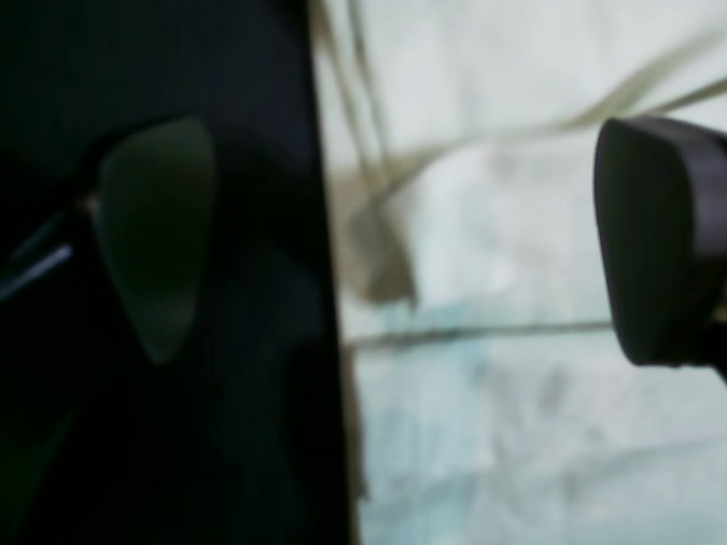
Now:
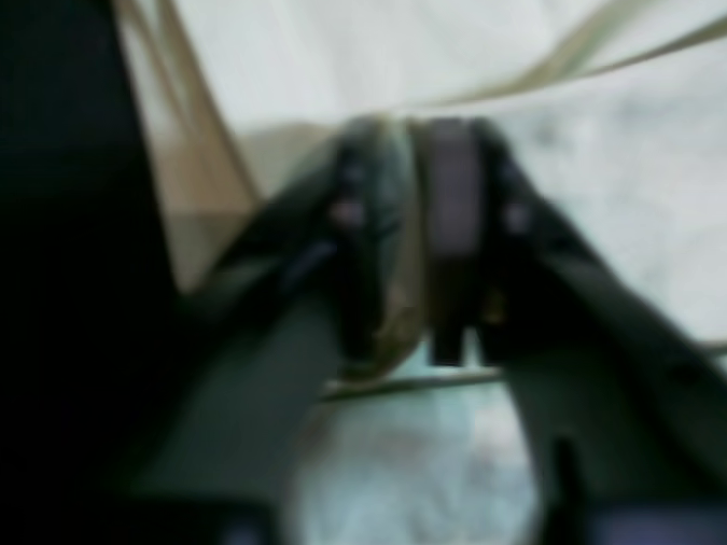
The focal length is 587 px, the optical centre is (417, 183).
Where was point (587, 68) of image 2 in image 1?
[630, 110]
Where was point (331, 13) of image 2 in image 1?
[462, 59]
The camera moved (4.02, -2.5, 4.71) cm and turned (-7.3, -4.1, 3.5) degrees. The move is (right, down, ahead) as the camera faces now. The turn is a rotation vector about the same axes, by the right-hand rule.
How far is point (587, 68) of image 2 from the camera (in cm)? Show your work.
In image 1: (630, 110)
Lens distortion: small
With the camera's turn undone = (630, 110) rotated by (7.3, 4.1, -3.5) degrees = (678, 14)
Parallax in x = 678 - 587 = 91 px
Pixels from centre = 678 - 417 = 261 px
Depth = (focal length · move right - pixels from centre · move ahead) / parallax = (587 · 4.02 - 261 · 4.71) / 91 = (2359.74 - 1229.31) / 91 = 1130.43 / 91 = 12.4 cm
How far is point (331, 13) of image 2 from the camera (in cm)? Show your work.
In image 1: (462, 59)
Lens distortion: small
With the camera's turn undone = (462, 59) rotated by (7.3, 4.1, -3.5) degrees = (497, -27)
Parallax in x = 497 - 331 = 166 px
Pixels from centre = 497 - 417 = 80 px
Depth = (focal length · move right - pixels from centre · move ahead) / parallax = (587 · 4.02 - 80 · 4.71) / 166 = (2359.74 - 376.8) / 166 = 1982.94 / 166 = 11.9 cm
